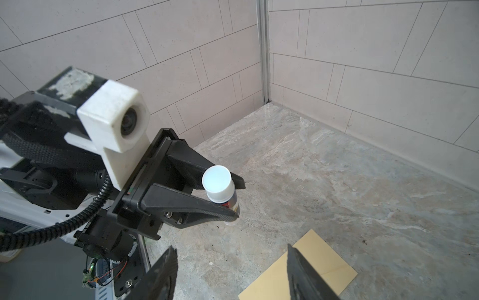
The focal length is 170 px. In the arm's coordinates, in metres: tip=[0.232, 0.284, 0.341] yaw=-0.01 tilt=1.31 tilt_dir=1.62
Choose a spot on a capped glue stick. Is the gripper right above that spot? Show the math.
Capped glue stick: pixel (217, 182)
Where the gripper would land: below the picture
Gap right in the picture ~ -0.009 m
Gap up in the picture ~ 0.051 m
Picture right, in the arm's axes = (cos(yaw), sin(yaw)) = (cos(-0.01), sin(-0.01)) = (1.000, -0.010)
Picture up, in the arm's axes = (-sin(yaw), cos(yaw)) = (0.010, 1.000)
Move = gap right * picture right + gap up * picture up = -0.009 * (1.000, -0.010) + 0.051 * (0.010, 1.000) = (-0.008, 0.051) m
Target = tip + move = (0.232, 0.284) + (-0.008, 0.051) = (0.224, 0.335) m
Length of the move = sqrt((-0.008)**2 + 0.051**2) = 0.052 m
Lined up (within 0.02 m)? 0.052 >= 0.02, so no
